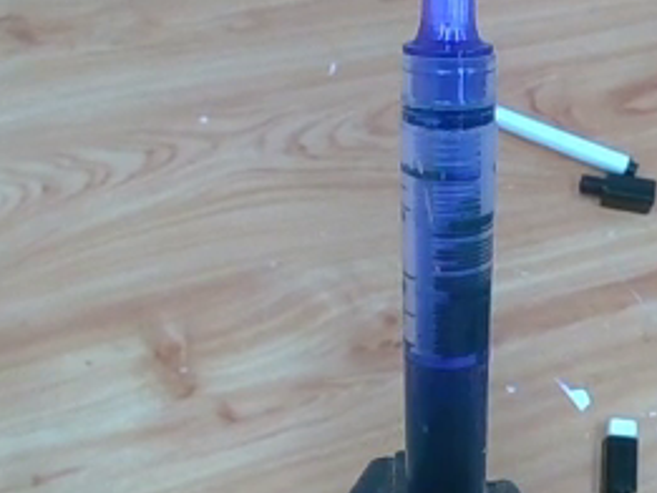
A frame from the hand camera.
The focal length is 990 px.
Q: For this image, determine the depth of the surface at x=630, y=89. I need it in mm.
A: 470
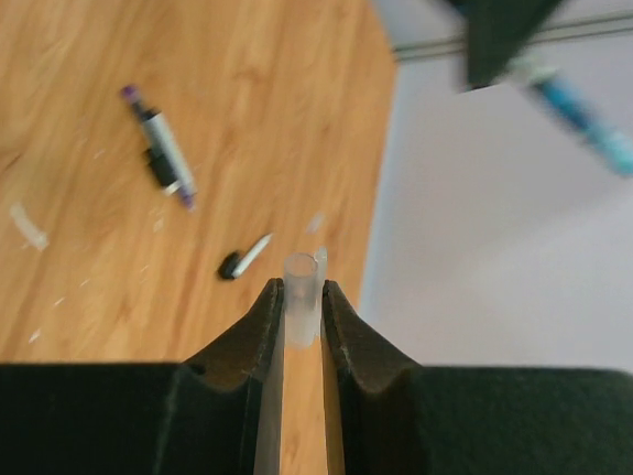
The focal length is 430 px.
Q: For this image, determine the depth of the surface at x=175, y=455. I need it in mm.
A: 33
